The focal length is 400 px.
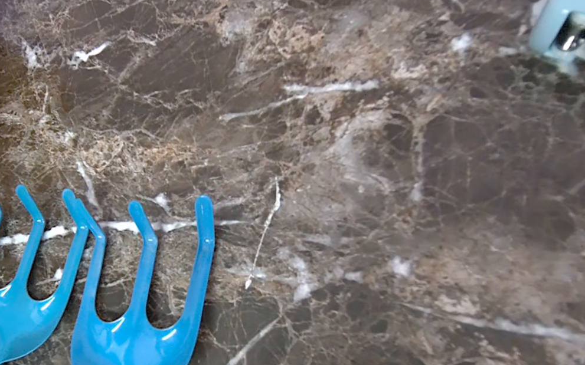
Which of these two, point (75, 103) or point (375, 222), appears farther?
point (75, 103)

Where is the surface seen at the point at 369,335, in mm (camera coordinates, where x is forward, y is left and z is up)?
(174, -33, -63)

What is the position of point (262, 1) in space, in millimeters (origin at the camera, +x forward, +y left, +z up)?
(250, 20, 96)

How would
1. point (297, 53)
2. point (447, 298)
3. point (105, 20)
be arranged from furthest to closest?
point (105, 20) > point (297, 53) > point (447, 298)

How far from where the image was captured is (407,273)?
0.596 feet

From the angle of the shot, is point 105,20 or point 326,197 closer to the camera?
point 326,197

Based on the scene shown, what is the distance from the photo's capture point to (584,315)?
0.551 ft

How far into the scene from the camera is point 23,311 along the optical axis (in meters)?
0.19

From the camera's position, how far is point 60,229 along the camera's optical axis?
0.21 meters

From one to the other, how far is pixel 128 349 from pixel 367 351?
11.1 cm

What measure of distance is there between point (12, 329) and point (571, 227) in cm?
26.9

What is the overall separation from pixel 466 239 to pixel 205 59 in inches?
6.53

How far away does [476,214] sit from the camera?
18.8 centimetres

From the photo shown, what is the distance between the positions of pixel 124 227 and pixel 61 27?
0.508ft

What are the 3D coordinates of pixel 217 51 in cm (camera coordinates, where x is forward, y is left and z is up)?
(24.3, 4.6, 7.0)

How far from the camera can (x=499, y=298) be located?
0.570 ft

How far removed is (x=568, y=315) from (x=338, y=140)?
11.6cm

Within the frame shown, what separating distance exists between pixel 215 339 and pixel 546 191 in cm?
15.6

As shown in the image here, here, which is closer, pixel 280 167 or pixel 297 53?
pixel 280 167

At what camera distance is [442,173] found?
0.20m

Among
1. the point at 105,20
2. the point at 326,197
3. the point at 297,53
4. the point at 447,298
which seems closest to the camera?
the point at 447,298

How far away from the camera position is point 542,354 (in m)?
0.16

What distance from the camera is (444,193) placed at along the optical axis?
7.59 inches
